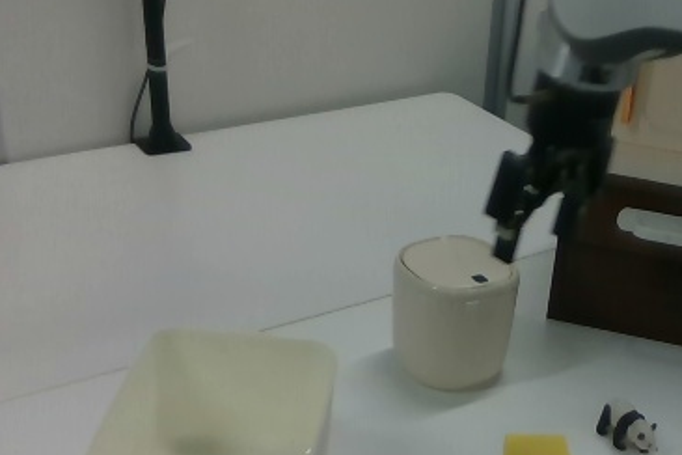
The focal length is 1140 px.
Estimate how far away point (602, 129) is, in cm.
96.0
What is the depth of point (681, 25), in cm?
73.7
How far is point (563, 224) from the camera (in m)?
1.075
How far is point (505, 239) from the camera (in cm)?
99.6
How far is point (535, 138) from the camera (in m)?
0.966
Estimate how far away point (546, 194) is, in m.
0.986
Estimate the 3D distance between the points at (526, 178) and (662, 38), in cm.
22.8
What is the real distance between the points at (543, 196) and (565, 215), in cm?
9.2
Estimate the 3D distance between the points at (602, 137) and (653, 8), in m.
0.223
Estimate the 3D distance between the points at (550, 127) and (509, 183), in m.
0.057
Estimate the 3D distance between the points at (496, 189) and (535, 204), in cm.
3.9
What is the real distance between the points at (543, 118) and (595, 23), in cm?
18.5
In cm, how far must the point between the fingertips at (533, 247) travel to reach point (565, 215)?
4.8
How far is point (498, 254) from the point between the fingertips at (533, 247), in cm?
5.6
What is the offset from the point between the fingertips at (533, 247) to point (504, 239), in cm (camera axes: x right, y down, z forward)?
-2.9, -0.1, -5.4
